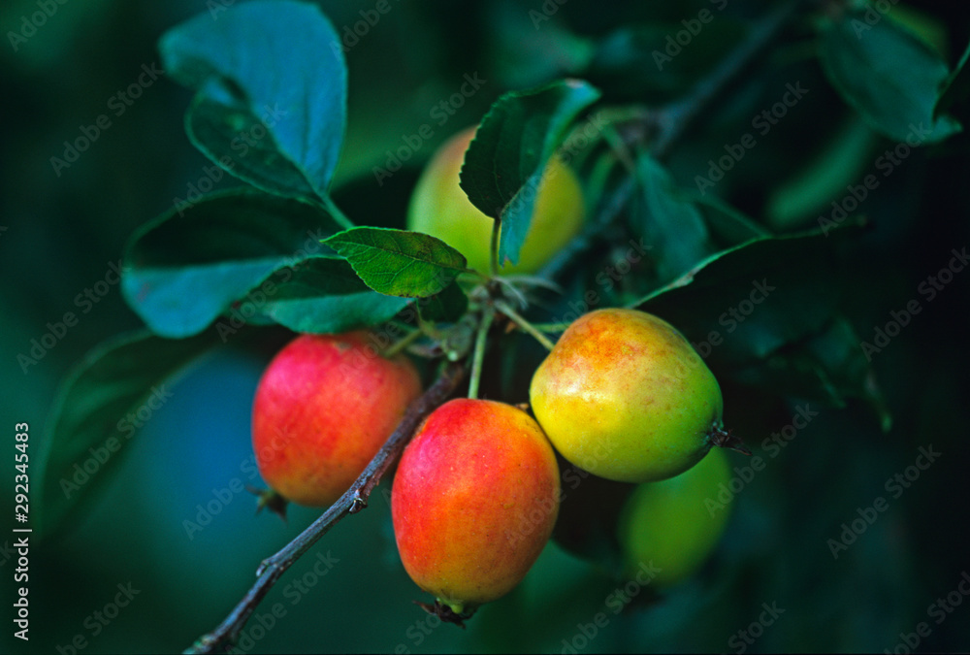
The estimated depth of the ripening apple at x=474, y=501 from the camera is 6.8 inches.
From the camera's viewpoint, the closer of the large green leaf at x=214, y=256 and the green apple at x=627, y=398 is the green apple.
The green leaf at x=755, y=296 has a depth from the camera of 8.0 inches.
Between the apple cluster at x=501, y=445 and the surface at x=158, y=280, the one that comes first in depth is the apple cluster at x=501, y=445.
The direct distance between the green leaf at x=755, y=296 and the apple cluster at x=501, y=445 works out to 2.5 inches.
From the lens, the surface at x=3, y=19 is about 13.0 inches away.
